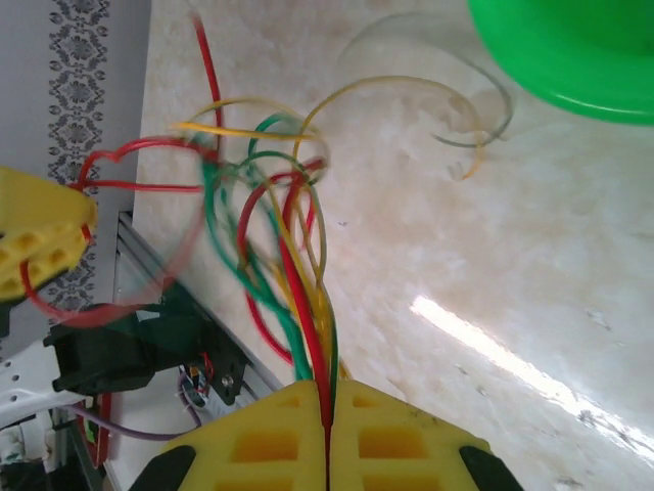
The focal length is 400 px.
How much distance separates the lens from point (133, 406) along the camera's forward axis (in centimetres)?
71.5

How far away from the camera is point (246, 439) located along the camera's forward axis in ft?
0.233

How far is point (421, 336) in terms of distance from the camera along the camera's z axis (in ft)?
0.899

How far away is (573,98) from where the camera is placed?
0.117 meters

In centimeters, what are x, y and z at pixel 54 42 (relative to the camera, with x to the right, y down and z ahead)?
(-37.0, -28.2, 54.0)

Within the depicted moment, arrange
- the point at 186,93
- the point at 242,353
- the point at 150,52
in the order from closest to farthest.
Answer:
the point at 242,353 → the point at 186,93 → the point at 150,52

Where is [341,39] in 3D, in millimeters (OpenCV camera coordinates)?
(11, -160, 305)

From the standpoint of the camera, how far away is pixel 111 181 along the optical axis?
65.7 centimetres

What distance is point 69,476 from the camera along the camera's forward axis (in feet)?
3.852

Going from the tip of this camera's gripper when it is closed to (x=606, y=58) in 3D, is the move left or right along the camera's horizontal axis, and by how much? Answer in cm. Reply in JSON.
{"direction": "right", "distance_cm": 7.8}

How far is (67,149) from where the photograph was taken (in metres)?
0.602

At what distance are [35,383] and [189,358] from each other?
0.150 m

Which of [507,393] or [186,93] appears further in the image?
[186,93]

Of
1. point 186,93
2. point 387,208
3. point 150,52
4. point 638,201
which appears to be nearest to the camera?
point 638,201

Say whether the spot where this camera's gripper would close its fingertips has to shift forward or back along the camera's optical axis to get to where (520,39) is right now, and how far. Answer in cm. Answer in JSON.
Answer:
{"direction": "forward", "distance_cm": 3.3}

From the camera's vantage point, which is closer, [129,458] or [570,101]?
[570,101]

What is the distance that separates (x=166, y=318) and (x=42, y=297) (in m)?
0.341

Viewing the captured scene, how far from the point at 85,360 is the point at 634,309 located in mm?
434

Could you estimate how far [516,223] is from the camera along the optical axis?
8.81 inches

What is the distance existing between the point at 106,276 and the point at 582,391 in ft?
2.411

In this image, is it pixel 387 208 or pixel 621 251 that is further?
pixel 387 208

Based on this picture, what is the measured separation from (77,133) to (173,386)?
404 mm

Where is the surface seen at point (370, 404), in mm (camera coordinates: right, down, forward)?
(9, 30, 79)

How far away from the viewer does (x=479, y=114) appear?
23.4 centimetres

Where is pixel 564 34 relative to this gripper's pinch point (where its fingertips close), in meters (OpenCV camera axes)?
(0.072, -0.101, 0.028)

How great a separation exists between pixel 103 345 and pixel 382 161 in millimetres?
324

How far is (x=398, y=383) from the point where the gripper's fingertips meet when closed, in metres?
0.213
